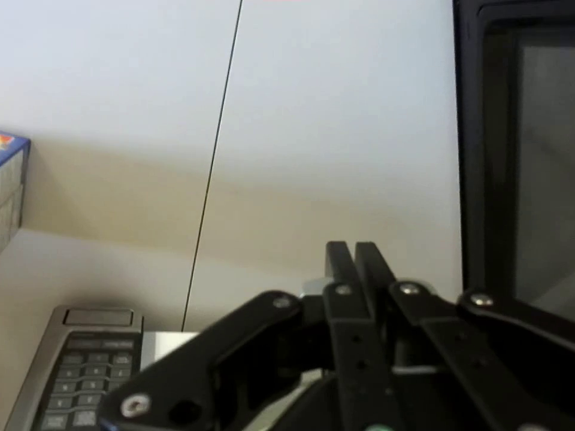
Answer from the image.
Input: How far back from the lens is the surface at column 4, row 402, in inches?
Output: 19.9 in.
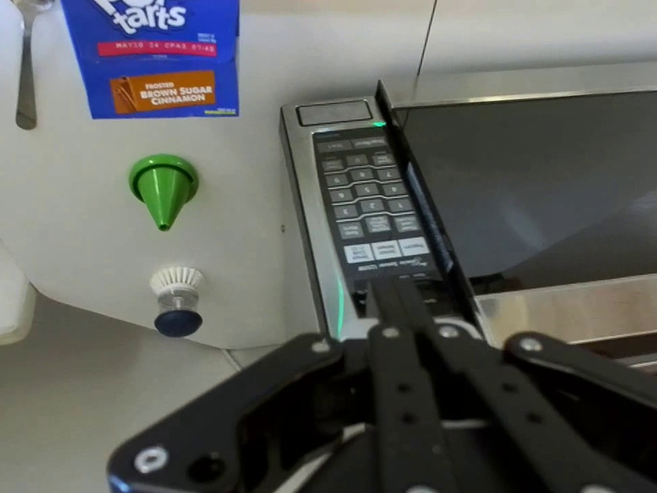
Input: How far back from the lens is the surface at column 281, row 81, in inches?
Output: 18.3 in.
